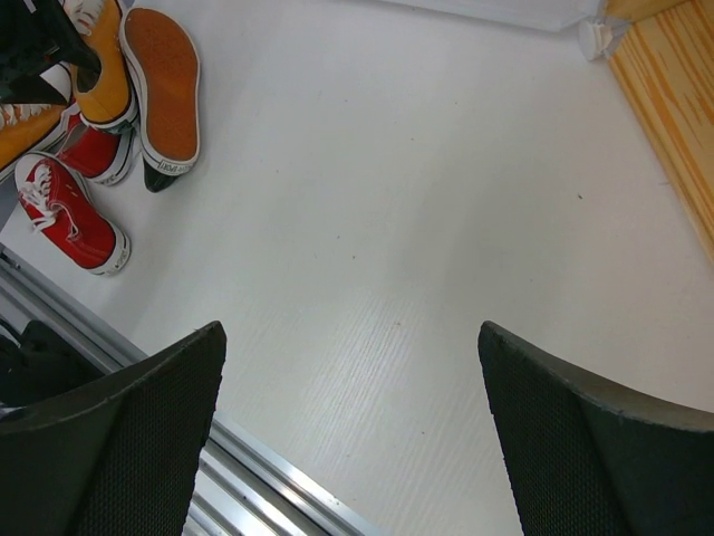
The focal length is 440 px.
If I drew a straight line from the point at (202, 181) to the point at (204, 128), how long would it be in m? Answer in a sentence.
I get 0.074 m.

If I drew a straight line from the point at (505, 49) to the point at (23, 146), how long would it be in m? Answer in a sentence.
I get 0.647 m.

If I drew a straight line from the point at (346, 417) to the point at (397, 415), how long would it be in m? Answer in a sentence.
I get 0.050 m.

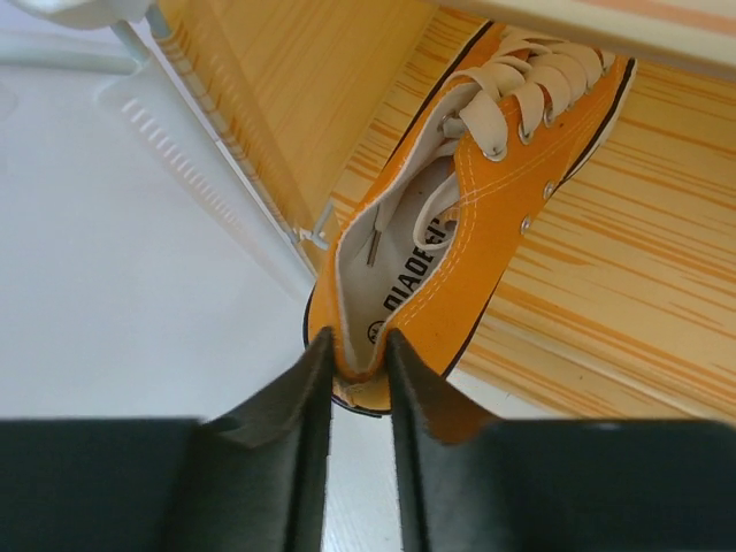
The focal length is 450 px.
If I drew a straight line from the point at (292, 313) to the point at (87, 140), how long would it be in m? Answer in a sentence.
I get 0.218 m.

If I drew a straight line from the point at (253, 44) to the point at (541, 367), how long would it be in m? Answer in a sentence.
I get 0.293 m.

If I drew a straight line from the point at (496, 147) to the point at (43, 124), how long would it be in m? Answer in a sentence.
I get 0.131 m.

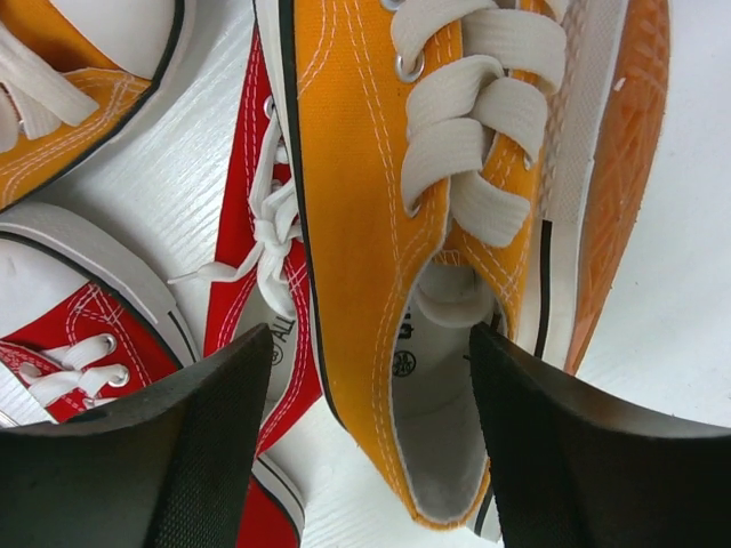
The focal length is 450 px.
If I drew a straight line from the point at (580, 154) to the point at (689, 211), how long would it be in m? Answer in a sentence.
I get 0.122 m.

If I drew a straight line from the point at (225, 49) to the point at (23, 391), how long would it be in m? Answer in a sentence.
I get 0.237 m.

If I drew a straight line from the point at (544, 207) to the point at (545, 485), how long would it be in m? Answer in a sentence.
I get 0.087 m.

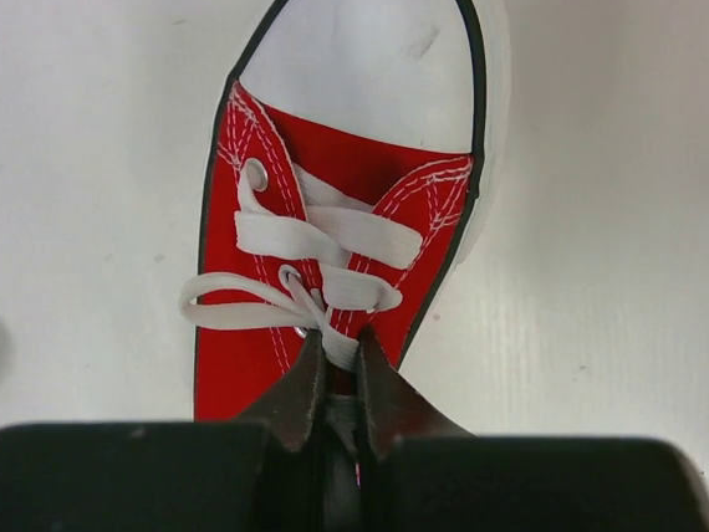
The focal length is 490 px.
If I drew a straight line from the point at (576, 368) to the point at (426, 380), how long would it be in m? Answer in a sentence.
I get 0.079 m.

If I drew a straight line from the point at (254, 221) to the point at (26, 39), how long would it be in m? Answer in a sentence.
I get 0.172 m.

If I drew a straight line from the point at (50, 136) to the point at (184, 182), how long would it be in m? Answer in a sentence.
I get 0.068 m.

